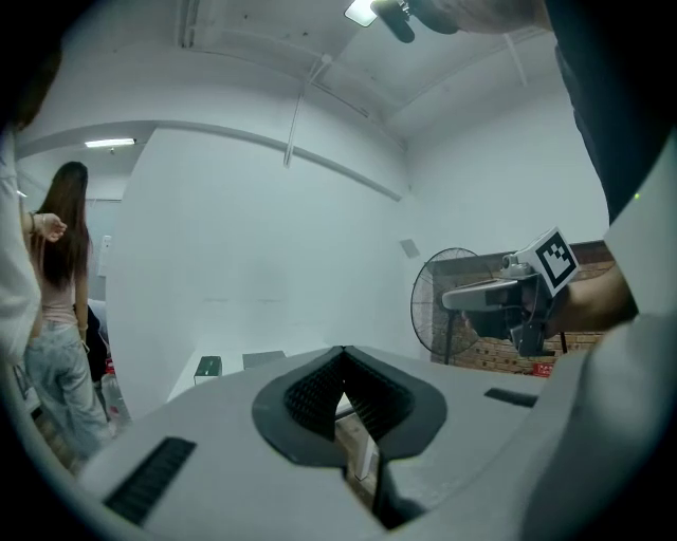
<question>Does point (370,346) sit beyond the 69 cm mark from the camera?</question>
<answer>Yes.</answer>
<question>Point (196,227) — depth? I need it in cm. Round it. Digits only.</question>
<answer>69</answer>
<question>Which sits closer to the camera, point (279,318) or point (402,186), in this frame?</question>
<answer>point (279,318)</answer>
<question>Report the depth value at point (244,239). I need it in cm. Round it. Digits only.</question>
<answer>84</answer>
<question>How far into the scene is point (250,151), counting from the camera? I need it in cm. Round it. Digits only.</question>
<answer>86</answer>
